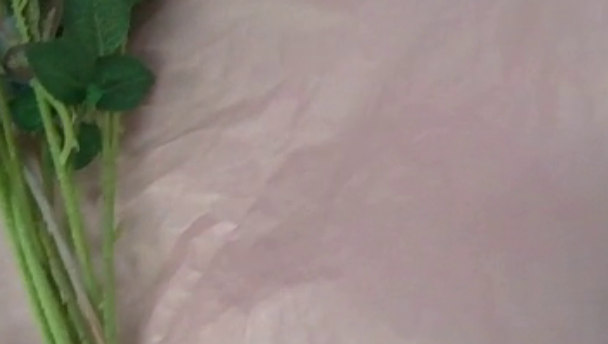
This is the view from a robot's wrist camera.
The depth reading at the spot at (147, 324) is 0.349 m.
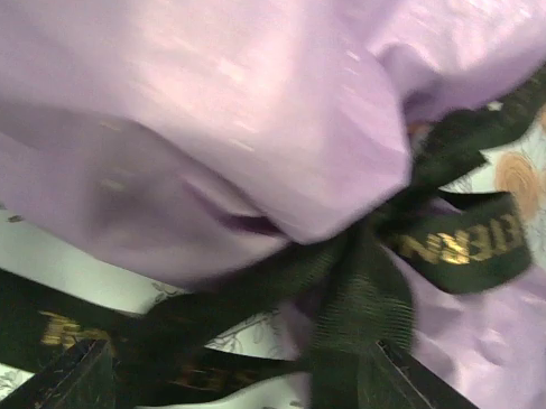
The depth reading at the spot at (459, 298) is 0.173 m.
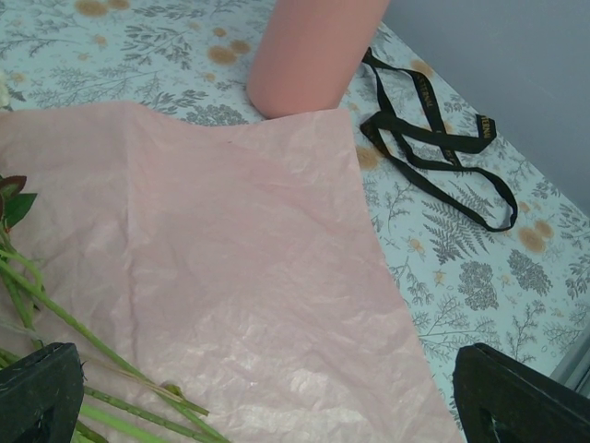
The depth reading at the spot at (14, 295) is 0.275 m.
